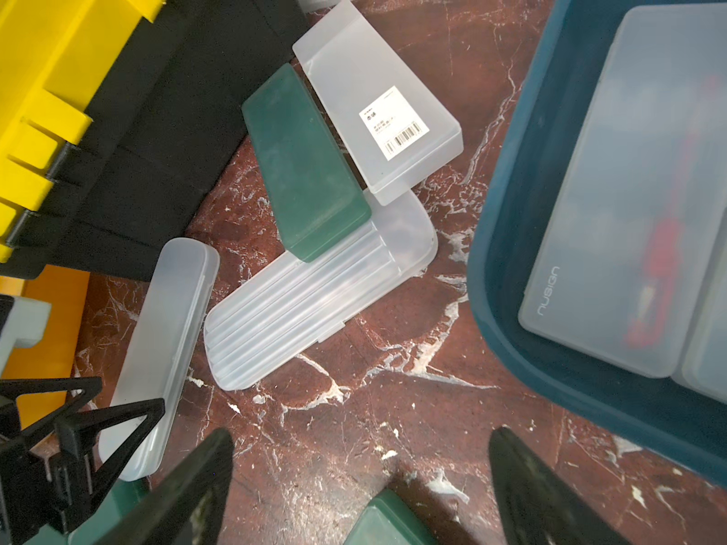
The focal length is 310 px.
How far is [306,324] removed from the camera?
25.2cm

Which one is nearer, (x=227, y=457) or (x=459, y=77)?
(x=227, y=457)

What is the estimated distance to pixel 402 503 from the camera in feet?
0.656

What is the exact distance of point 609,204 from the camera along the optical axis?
0.175 metres

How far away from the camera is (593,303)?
0.167 m

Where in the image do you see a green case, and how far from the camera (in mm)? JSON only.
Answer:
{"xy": [383, 519], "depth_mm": 181}

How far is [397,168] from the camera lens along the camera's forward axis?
208 millimetres

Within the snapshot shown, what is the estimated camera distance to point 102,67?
0.714ft

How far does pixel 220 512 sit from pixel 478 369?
0.165 meters

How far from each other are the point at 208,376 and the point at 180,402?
0.040 m

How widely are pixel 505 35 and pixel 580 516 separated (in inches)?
11.99

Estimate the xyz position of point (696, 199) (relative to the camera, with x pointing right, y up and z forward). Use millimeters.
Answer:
(171, 35, 160)

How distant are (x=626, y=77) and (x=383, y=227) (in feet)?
0.565

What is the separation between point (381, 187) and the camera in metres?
0.214

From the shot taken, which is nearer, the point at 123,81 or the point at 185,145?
the point at 123,81

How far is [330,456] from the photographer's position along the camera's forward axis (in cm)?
22.8

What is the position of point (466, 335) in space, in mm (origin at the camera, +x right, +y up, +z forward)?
(70, -40, 211)

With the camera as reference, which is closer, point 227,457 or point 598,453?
point 227,457
